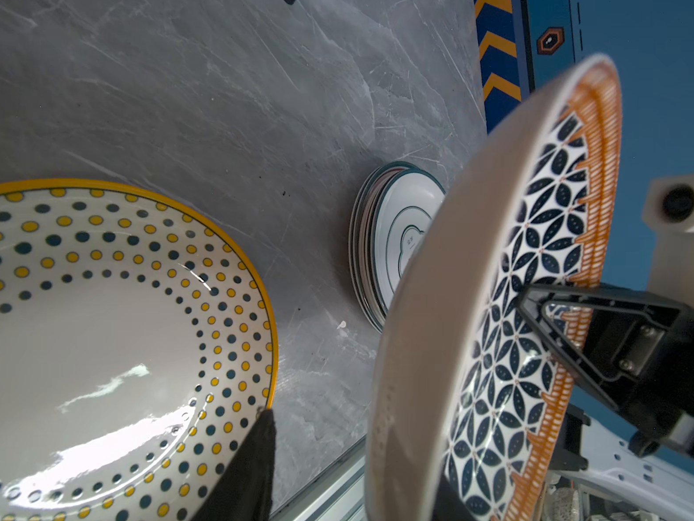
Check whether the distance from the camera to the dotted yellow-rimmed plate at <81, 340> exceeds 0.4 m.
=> Nope.
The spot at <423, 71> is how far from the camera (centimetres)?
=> 45.4
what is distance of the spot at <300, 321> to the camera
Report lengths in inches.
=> 10.9
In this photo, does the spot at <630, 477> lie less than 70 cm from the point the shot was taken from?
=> Yep.
